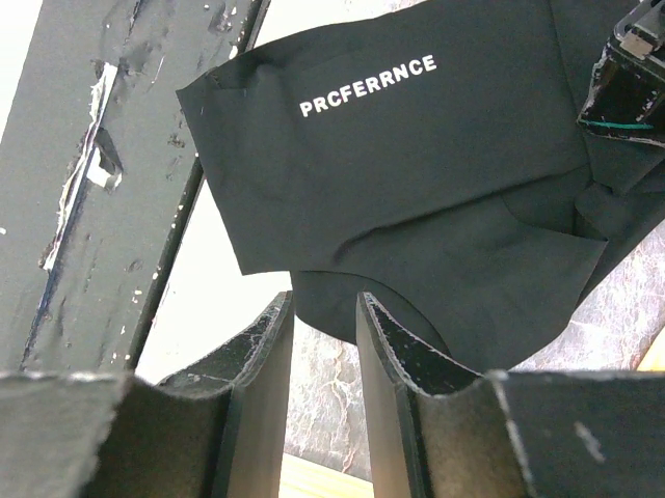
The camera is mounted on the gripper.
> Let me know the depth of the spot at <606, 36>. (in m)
0.222 m.
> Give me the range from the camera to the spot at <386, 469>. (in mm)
82 mm.
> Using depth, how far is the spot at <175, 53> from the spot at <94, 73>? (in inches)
1.9 in.
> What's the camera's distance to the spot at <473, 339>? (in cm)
23.7 cm.
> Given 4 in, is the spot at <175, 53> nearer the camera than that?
No.
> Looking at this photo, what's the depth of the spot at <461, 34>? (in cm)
22.5 cm.
